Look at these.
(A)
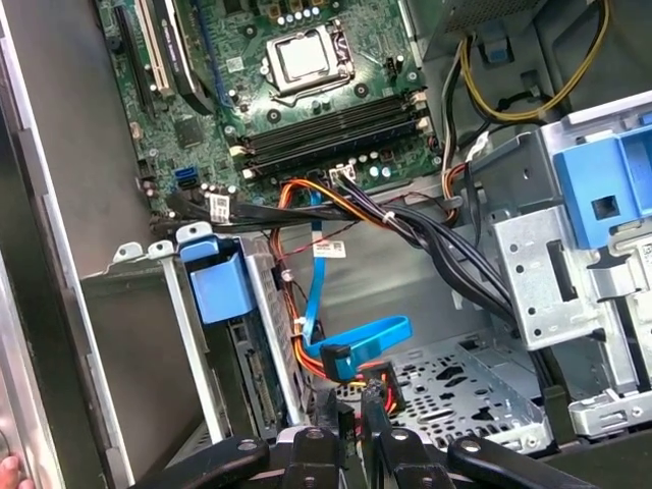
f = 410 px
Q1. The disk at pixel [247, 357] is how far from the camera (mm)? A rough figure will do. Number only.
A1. 199

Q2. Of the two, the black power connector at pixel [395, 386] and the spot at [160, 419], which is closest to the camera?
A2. black power connector at pixel [395, 386]

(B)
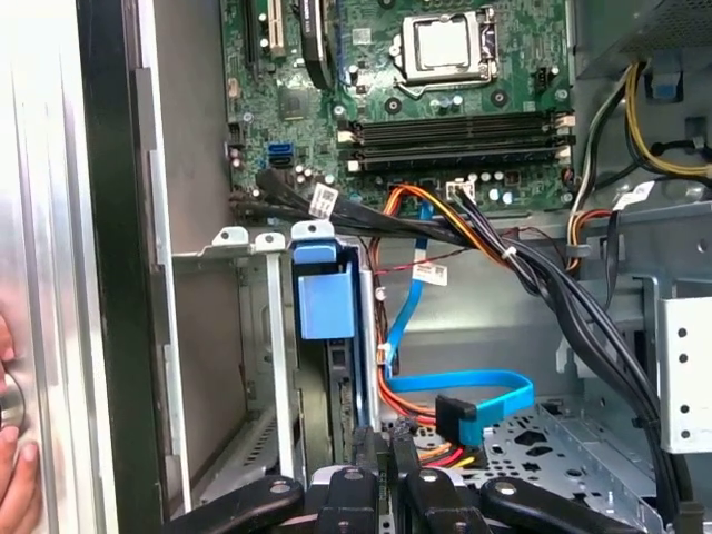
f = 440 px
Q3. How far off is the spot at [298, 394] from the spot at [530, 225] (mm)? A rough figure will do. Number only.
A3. 217

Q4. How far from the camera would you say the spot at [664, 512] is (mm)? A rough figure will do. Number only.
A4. 187

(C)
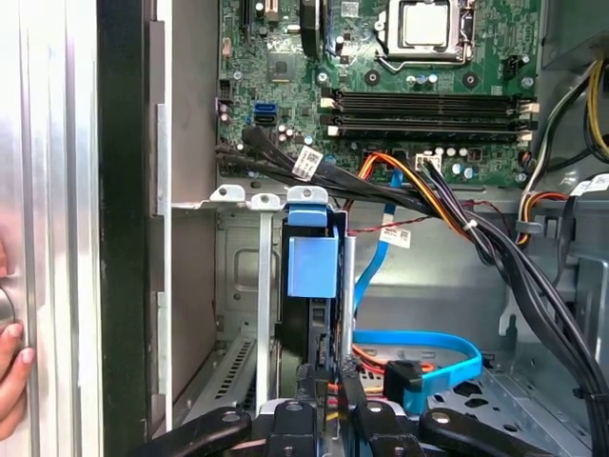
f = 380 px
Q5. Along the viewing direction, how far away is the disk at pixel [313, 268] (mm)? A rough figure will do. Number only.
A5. 164

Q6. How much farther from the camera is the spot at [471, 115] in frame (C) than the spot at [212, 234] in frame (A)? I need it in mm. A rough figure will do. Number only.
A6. 92

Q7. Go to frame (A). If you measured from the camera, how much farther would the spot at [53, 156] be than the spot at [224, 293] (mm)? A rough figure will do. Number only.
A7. 40

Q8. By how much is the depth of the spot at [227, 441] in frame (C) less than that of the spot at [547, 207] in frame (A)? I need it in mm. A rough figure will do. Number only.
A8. 99

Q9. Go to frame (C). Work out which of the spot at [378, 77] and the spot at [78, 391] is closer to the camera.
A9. spot at [378, 77]

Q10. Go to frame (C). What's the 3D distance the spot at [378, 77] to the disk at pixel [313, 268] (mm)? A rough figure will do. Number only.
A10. 193

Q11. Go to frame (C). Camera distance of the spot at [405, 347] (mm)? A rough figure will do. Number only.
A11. 323

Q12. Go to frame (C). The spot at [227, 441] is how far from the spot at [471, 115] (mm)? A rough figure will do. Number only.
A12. 279

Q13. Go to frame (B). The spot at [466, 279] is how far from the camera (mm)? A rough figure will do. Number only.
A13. 336

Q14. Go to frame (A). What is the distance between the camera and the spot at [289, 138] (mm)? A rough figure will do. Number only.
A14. 325

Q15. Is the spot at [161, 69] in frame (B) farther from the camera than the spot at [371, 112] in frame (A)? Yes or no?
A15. no

